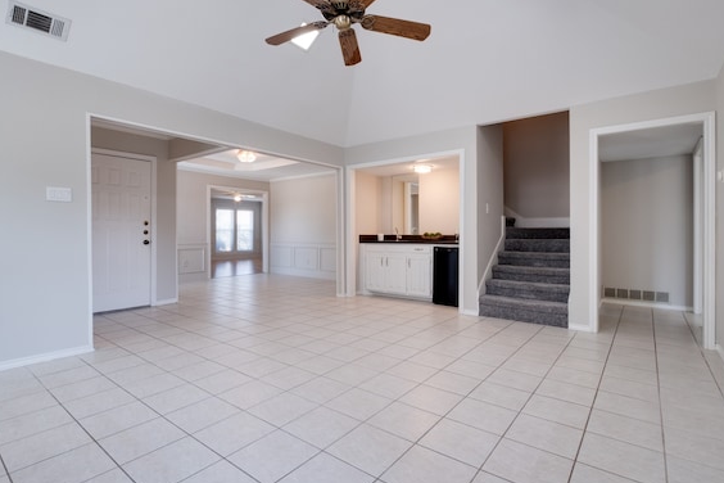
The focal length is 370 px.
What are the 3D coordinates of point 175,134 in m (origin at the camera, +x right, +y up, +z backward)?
(-2.10, 1.21, -4.08)

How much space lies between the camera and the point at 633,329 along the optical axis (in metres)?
4.22

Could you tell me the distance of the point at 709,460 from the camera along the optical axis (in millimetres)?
1823

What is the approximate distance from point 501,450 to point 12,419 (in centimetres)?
285

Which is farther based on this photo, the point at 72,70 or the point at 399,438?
the point at 72,70

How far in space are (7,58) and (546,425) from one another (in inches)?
189

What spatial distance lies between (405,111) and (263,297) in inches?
152

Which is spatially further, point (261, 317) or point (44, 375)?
point (261, 317)

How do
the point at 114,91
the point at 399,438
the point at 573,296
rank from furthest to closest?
the point at 573,296, the point at 114,91, the point at 399,438

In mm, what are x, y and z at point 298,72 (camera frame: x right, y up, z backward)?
(-792, 2104, -4495)

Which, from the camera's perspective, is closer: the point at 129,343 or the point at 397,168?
the point at 129,343

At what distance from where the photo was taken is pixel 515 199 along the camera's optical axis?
692 centimetres

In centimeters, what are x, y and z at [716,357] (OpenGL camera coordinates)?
(310, -101, -323)

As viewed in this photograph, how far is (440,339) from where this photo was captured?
386cm

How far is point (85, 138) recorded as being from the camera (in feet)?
11.2

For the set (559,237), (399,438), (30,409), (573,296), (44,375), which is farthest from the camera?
(559,237)

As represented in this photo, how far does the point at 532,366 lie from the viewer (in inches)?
121

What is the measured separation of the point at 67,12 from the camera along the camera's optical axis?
9.53 feet

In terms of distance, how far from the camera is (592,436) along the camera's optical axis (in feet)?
6.70

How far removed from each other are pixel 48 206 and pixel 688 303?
25.3 feet

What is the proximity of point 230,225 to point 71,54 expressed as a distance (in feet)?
41.2

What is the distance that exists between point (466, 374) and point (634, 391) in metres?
1.14

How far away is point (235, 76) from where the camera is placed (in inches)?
162
